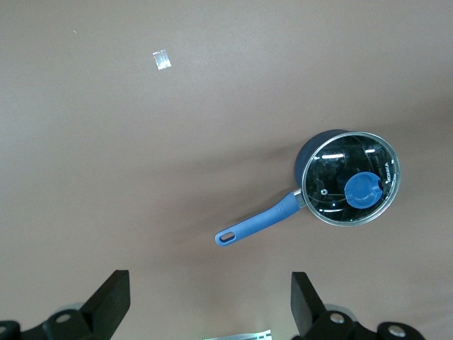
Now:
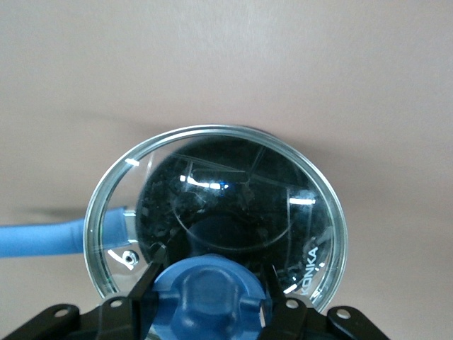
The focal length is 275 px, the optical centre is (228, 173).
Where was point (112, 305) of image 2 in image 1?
on the gripper
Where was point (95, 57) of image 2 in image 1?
[243, 127]
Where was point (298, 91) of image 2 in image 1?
[348, 103]
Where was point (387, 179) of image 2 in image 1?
[413, 129]
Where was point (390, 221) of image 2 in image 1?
[424, 150]
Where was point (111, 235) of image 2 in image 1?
[294, 204]
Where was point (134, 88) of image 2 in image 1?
[265, 134]
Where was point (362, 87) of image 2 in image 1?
[380, 89]
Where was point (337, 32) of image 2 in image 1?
[358, 69]
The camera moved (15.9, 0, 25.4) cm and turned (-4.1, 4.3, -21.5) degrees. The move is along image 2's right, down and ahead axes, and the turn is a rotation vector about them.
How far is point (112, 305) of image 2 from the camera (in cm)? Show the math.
In image 1: it moves with the camera, so can't triangulate
Estimated depth ~ 11.1 cm
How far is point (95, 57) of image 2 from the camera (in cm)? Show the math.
In image 1: (243, 127)
Lens distortion: small
With the camera's turn undone = (243, 127) rotated by (4.1, -4.3, 21.5) degrees = (243, 112)
Disparity in x = 243 - 95 = 148 px
Pixels from centre = 243 - 228 = 15 px
Depth = (focal length * move right - pixels from centre * move ahead) / disparity = (275 * 15.9 - 15 * 25.4) / 148 = (4372.5 - 381) / 148 = 3991.5 / 148 = 27.0 cm
